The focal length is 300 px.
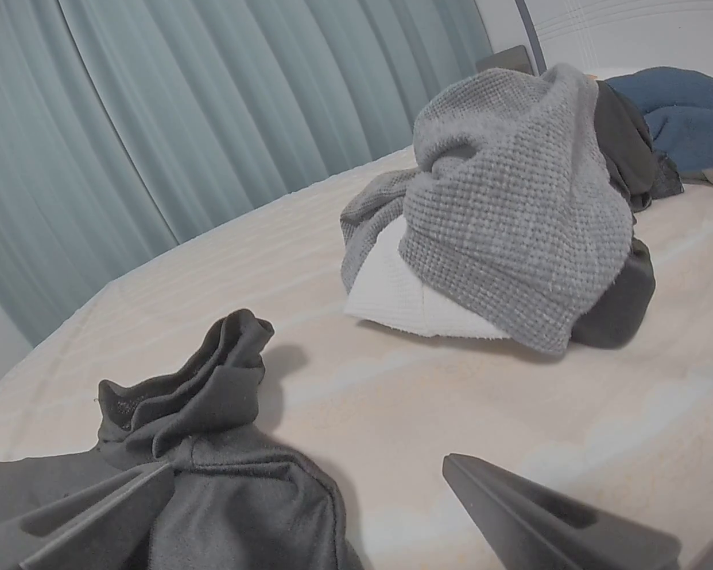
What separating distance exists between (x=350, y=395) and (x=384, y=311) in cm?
4.6

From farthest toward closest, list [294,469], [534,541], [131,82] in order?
1. [131,82]
2. [294,469]
3. [534,541]

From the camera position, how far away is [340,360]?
0.157m

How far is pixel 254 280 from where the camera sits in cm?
31.9

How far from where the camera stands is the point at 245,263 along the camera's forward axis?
39.9 cm

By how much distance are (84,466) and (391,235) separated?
0.246 meters

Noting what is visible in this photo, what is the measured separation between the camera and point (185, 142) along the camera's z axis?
1102 mm

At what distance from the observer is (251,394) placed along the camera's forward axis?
125 millimetres

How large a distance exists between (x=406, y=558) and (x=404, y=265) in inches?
4.81

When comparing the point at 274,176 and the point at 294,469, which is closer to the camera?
the point at 294,469

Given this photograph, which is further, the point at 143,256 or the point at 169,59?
the point at 143,256

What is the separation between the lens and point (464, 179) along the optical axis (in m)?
0.108

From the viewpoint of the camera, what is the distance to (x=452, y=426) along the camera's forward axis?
0.343ft

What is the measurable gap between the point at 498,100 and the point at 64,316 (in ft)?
7.346

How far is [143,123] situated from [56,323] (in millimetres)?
1442

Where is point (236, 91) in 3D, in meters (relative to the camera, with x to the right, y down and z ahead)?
(-0.462, -0.823, 1.061)

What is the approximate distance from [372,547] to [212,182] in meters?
1.406

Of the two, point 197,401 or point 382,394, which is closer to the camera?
point 197,401

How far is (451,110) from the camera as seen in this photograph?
0.595 ft

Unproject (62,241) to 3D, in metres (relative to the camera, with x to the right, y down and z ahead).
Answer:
(-1.579, -0.293, 1.135)

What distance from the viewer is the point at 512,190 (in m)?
0.102

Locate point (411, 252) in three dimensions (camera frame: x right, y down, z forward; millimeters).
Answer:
(25, -15, 135)

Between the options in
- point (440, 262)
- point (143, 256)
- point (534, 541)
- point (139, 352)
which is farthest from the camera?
point (143, 256)
